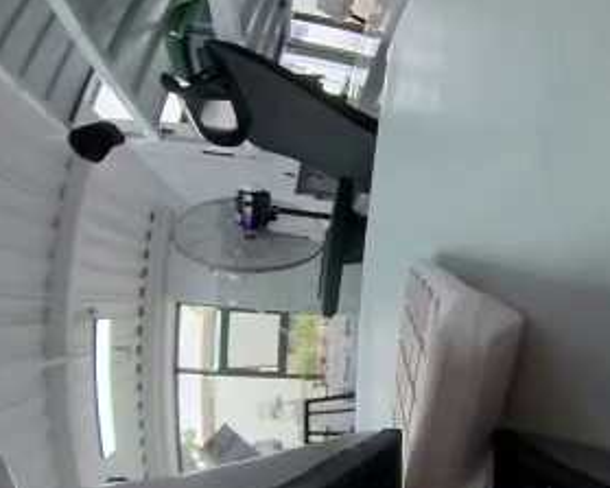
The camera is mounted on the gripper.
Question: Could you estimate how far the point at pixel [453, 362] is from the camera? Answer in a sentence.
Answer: The z-distance from the camera to the point at pixel [453, 362] is 83 mm.

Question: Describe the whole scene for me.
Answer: The view is turned on its side and shows an indoor room with a pale tabletop in the foreground and a whitish object with a grid pattern on it. Beyond the table are a dark office chair, a fan with a round wire guard, and windows letting in bright light. The ceiling is white and ribbed, with a lit strip light.

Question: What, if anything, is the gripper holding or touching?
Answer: Its two dark fingers are on either side of a whitish object with a grid pattern, but it isn't clear whether they are touching it.

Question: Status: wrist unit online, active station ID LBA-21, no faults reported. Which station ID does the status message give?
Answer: LBA-21

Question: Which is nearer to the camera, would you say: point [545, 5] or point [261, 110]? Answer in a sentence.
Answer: Measured from the camera, the closer of point [545, 5] and point [261, 110] is point [545, 5].

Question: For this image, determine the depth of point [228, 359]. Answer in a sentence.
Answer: Measured from the camera, point [228, 359] is 4449 mm away.

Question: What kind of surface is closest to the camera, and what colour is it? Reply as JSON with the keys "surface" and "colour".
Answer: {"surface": "tabletop", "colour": "white"}

